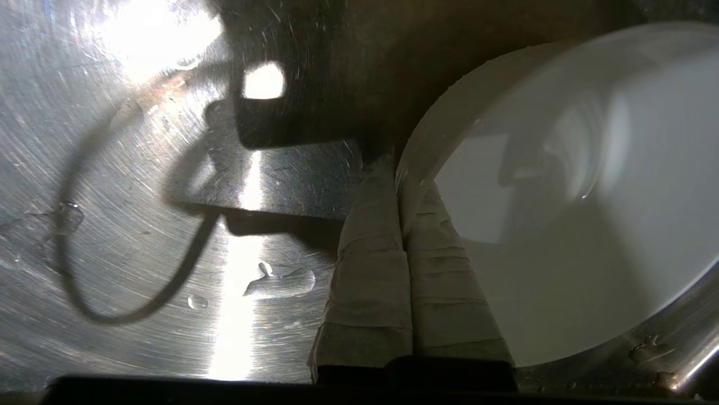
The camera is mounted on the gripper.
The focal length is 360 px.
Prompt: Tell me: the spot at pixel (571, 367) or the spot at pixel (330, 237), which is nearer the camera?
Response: Going with the spot at pixel (330, 237).

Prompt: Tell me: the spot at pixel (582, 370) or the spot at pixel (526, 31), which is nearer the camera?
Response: Going with the spot at pixel (526, 31).

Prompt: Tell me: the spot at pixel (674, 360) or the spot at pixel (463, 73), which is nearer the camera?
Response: Going with the spot at pixel (463, 73).

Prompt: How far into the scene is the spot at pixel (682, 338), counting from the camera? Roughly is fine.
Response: 229 mm, roughly.

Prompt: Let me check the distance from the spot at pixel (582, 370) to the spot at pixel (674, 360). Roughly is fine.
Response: Roughly 67 mm in a straight line.

